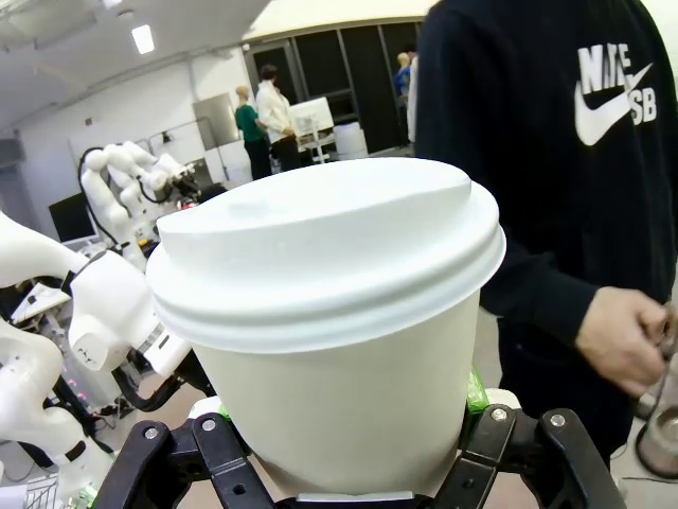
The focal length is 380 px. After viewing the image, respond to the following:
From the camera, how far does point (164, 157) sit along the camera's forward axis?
6.735ft

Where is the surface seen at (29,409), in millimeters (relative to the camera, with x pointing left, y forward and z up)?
(578, 515, -273)

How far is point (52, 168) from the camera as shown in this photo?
4.77 meters

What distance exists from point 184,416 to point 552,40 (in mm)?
873

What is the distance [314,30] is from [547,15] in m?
6.39

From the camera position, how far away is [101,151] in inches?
67.99

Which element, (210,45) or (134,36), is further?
(210,45)

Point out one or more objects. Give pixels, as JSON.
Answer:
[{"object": "cup", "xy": [331, 319]}]

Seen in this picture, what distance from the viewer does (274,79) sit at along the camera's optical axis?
398.4 cm

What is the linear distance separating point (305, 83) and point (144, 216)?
4275 millimetres

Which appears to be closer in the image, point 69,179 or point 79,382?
point 79,382

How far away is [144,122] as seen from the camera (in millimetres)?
5289

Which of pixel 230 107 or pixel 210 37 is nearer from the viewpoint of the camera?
pixel 210 37

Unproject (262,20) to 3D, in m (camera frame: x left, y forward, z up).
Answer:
(1.217, 5.214, 3.849)

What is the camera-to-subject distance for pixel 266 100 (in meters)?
3.89

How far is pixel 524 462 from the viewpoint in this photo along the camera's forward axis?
0.09m

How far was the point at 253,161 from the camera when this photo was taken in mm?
4580

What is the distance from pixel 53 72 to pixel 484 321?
4.90m
